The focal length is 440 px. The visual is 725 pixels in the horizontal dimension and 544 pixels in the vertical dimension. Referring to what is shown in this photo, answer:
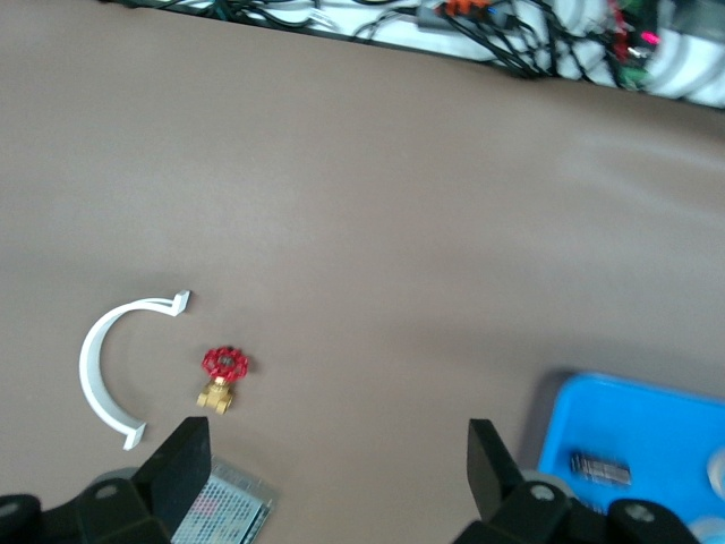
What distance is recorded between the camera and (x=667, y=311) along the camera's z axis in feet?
1.698

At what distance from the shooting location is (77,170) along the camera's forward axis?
511 millimetres

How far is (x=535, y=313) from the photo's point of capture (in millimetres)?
520

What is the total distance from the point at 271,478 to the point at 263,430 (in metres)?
0.063

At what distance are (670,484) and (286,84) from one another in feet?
2.182

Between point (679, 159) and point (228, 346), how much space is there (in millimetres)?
572

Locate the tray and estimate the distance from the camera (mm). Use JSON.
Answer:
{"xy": [656, 431], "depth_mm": 528}

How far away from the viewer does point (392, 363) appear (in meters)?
0.527

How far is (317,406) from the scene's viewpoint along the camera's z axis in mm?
532

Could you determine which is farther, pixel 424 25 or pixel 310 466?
pixel 310 466

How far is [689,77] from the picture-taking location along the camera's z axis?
0.491m

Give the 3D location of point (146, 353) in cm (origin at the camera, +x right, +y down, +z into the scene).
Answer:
(-26.6, 9.2, 52.9)

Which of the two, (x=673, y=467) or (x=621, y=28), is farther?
(x=673, y=467)

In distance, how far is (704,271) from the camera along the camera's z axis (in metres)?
0.513

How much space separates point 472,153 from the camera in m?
0.505

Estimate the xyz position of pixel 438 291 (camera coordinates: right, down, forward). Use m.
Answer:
(0.086, 0.018, 0.519)

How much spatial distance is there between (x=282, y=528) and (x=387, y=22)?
62.3 cm
